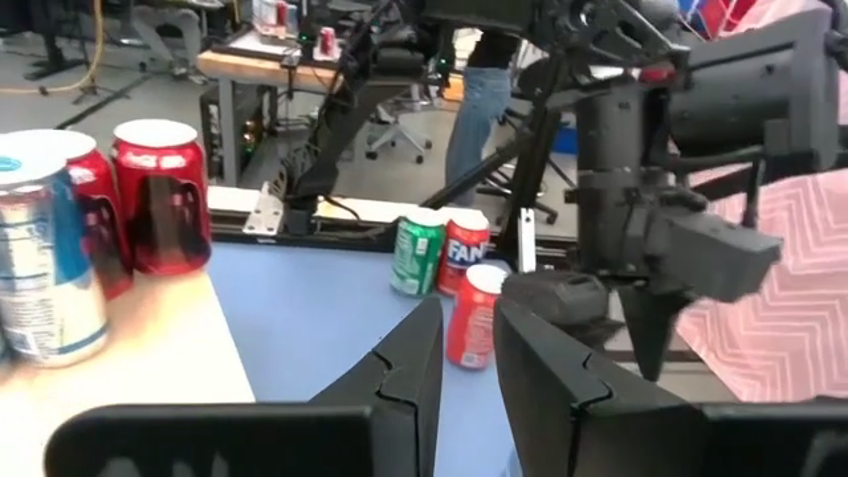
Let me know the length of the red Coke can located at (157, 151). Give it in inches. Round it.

I'd say 5 in.

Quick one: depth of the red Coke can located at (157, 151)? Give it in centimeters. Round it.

About 31 cm from the camera.

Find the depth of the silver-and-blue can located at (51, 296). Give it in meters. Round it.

0.25 m.

